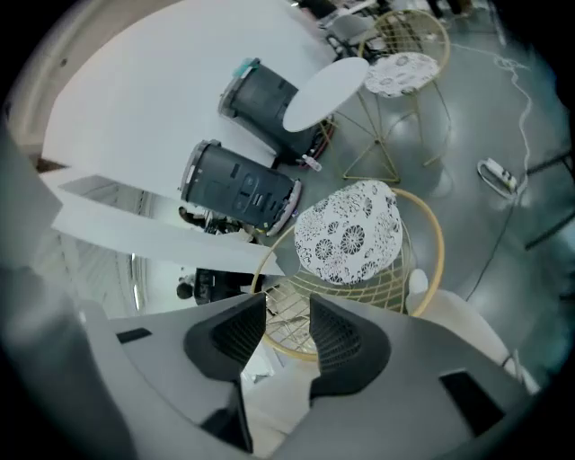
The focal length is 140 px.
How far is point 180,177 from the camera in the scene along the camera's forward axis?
142.7cm

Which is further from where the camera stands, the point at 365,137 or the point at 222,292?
the point at 222,292

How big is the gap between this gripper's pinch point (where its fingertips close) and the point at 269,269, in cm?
130.4

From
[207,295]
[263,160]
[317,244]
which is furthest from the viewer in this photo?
[263,160]

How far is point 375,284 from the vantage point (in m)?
0.711

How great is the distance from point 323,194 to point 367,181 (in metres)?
0.756

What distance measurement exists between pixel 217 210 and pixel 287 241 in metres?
0.736

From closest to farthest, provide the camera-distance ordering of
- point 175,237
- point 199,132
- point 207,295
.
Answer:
point 175,237 → point 207,295 → point 199,132

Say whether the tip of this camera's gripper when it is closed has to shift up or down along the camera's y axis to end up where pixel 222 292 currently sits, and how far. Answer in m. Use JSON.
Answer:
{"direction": "down", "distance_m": 0.555}

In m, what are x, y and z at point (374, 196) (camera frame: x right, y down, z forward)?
(0.284, -0.107, 0.390)

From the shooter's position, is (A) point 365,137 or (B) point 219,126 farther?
(B) point 219,126

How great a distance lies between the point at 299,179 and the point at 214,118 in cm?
132.0

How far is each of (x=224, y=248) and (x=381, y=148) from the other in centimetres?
152.2

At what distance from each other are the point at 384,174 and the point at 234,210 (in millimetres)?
1236

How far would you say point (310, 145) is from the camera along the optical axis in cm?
123.1

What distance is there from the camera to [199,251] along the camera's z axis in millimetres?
999

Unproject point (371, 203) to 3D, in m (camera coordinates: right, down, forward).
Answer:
(0.276, -0.084, 0.397)

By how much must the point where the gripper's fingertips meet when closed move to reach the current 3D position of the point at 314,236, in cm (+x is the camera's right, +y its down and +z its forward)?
(12.2, -2.2, 44.0)

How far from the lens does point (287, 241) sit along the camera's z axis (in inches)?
54.79

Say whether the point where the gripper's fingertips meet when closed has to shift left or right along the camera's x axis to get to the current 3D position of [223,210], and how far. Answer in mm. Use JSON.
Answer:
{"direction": "left", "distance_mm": 561}

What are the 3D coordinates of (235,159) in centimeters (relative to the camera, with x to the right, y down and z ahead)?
(-41.3, -56.8, 99.7)

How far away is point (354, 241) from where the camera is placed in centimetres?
44.0

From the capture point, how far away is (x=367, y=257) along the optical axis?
0.382 meters

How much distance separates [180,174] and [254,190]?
3.818 feet

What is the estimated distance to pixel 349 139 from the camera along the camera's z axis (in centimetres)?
106.0

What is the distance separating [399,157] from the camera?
73.0 cm

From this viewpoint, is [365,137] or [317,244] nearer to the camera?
[317,244]
